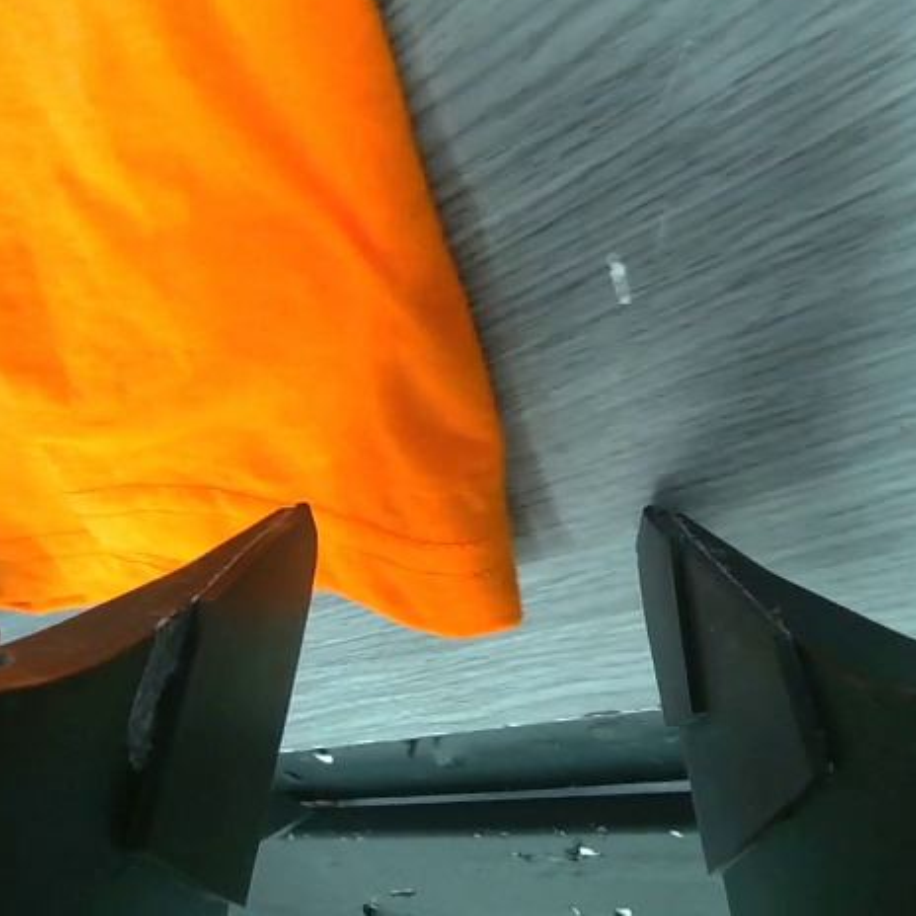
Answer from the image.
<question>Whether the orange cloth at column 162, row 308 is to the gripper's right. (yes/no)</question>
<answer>No.</answer>
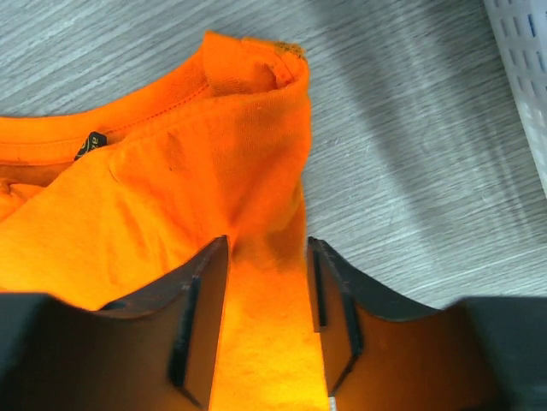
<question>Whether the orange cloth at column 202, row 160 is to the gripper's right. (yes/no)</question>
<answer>No.</answer>
